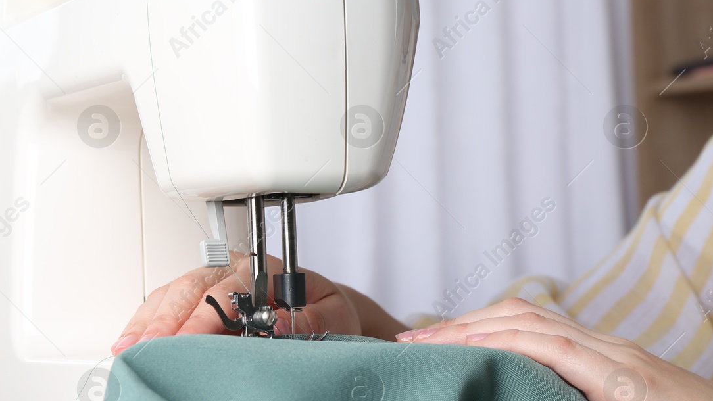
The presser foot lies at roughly fifty-two centimetres from the camera.
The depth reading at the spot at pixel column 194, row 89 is fifty-three centimetres.
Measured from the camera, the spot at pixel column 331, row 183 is fifty-two centimetres away.
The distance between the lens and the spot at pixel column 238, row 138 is fifty-two centimetres.
